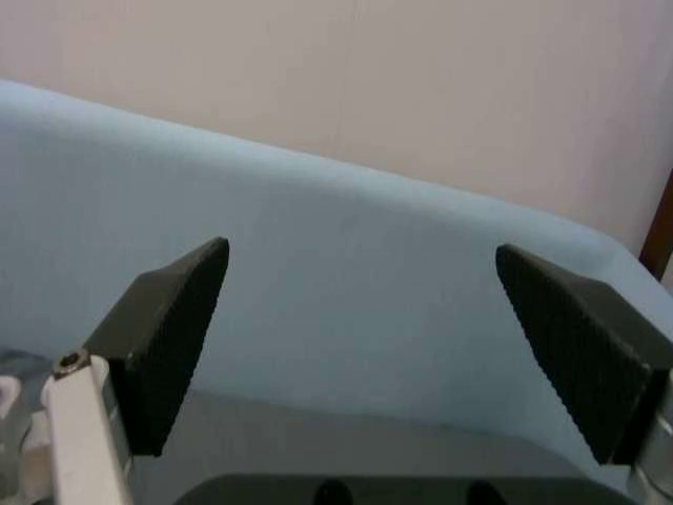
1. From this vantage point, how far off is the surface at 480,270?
Roughly 35.6 centimetres.
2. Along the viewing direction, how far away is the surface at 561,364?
Roughly 9.1 centimetres.
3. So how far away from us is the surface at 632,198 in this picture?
Roughly 48.4 centimetres.
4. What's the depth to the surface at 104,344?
Roughly 7.3 centimetres.
